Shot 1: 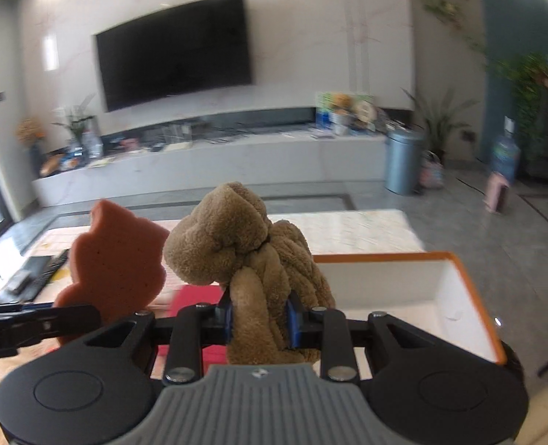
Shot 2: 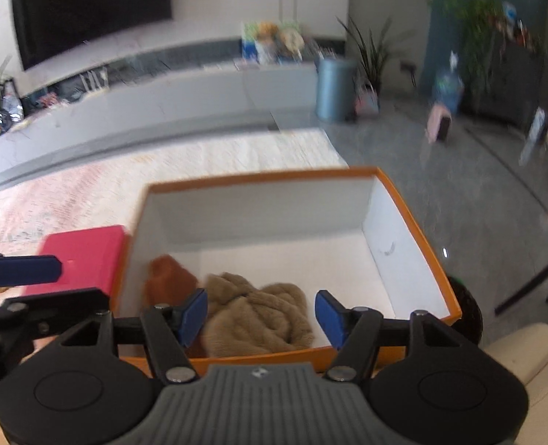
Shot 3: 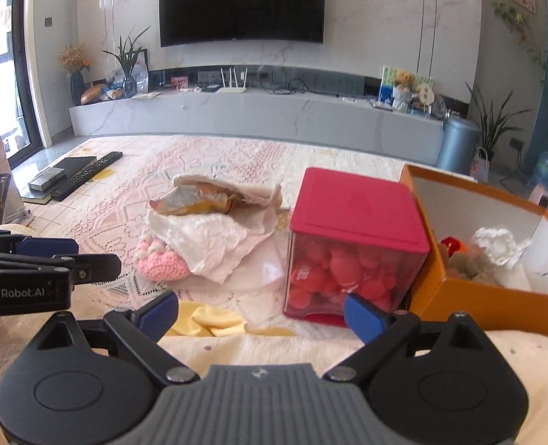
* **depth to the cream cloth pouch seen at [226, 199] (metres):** 0.34
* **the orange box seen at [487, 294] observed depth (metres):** 0.17
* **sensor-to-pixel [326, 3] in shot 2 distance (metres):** 1.39
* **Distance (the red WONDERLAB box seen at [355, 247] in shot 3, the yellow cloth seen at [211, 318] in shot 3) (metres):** 0.15
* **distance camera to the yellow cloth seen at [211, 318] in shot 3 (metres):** 0.25
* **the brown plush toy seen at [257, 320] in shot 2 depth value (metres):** 0.24
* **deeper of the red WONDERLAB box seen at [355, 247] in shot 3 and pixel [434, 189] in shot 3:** pixel [434, 189] in shot 3
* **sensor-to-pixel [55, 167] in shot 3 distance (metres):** 0.51
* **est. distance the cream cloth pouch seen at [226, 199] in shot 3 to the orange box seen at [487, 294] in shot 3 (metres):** 0.30
